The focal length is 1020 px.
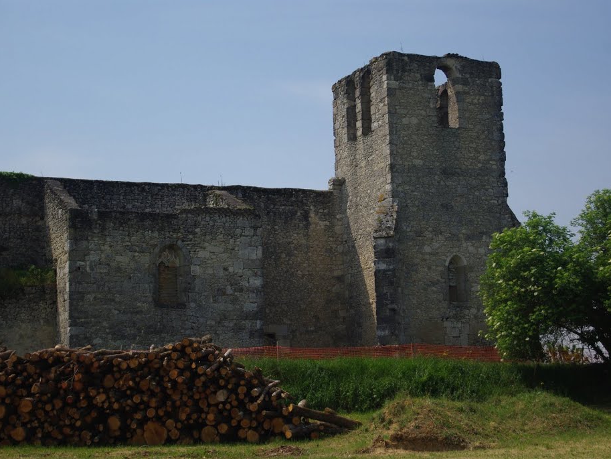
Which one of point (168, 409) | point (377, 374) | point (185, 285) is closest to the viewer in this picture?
point (168, 409)

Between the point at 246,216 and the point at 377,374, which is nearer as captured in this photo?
the point at 377,374

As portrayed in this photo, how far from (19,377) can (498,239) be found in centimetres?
1113

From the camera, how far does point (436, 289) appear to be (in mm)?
25694

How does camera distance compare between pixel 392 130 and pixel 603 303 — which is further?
pixel 392 130

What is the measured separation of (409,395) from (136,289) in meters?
7.54

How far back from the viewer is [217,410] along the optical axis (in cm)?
1711

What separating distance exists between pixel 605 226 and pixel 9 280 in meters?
13.8

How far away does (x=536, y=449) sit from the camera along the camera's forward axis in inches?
650

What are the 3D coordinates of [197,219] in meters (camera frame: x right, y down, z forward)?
(-2.64, -0.25, 25.05)

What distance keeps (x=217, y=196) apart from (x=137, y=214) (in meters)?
2.89

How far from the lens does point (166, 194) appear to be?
2710 centimetres

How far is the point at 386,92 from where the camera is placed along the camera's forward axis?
26010 mm

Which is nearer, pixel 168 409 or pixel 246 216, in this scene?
pixel 168 409

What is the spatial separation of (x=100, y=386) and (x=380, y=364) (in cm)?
664

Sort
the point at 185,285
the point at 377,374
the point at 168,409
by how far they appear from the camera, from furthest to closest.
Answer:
1. the point at 185,285
2. the point at 377,374
3. the point at 168,409

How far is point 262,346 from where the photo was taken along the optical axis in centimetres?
2342

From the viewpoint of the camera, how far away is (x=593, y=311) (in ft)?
71.2

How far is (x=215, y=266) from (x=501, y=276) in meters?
7.01

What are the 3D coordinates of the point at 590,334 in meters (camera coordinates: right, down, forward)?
(6.23, 2.28, 22.36)

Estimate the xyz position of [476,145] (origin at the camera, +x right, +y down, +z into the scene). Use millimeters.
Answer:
(4489, -2192, 26799)

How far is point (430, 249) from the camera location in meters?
25.8

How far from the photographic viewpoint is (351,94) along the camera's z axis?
27.7 meters
